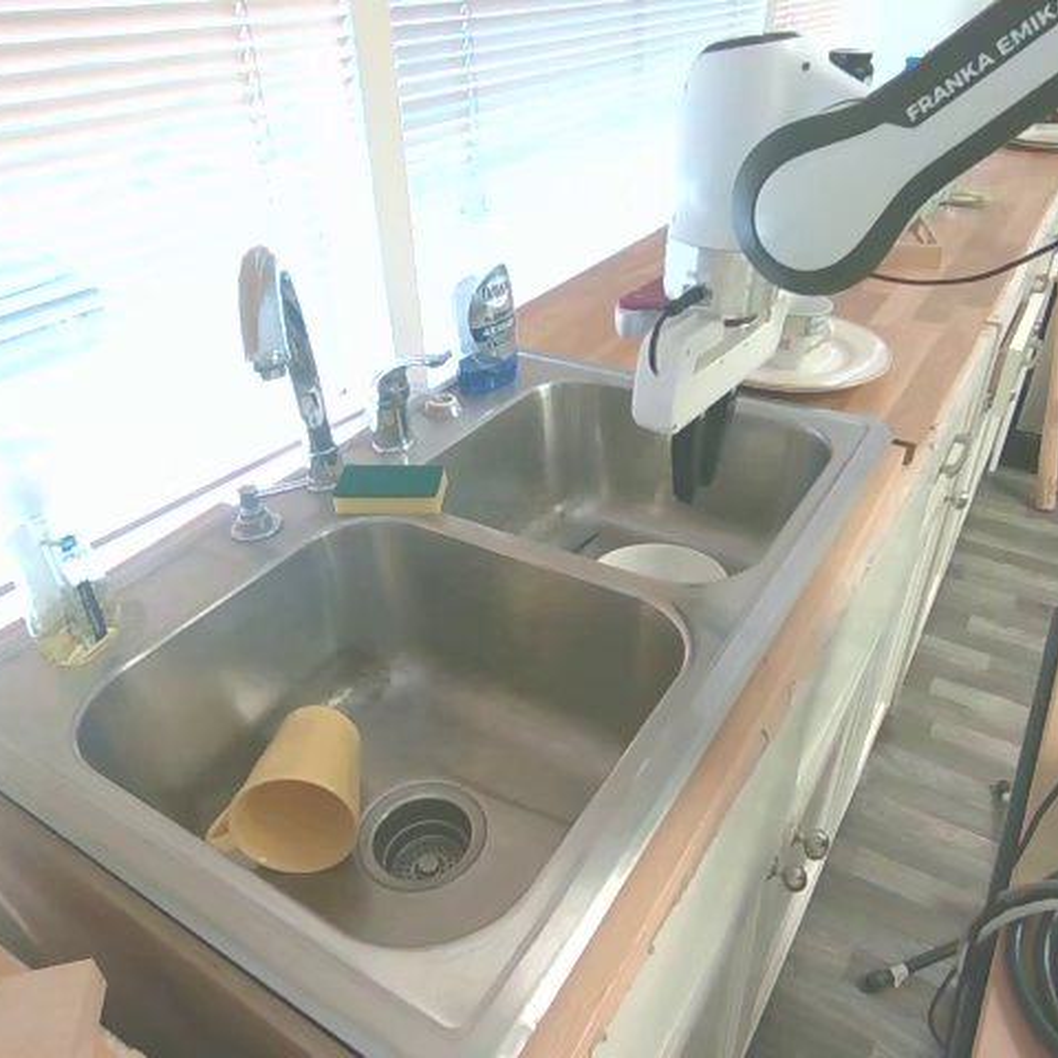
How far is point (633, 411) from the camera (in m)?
0.649
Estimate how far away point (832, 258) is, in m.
0.502
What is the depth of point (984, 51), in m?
0.436
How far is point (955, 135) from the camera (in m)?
0.456
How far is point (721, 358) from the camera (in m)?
0.677
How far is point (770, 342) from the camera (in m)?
0.754
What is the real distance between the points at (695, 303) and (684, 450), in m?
0.132
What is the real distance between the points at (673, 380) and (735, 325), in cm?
8.0
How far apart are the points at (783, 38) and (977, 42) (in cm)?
15.4
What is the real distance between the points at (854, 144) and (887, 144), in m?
0.017
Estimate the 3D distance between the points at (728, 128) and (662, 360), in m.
0.156
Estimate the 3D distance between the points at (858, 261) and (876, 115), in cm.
7.6
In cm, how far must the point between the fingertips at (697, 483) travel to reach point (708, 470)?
1.9
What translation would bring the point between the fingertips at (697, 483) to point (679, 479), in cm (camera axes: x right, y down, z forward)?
-2.0, -0.2, -2.8
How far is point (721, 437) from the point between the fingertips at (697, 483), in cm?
4.6
